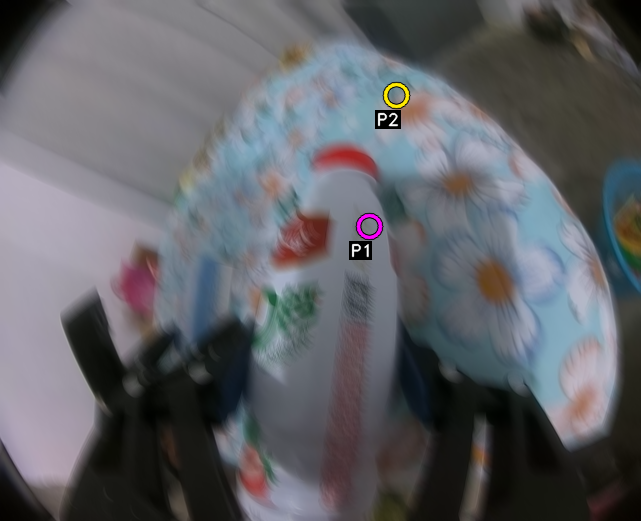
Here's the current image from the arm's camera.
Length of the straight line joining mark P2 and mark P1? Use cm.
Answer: 12.6
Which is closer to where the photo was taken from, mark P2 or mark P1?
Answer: mark P1
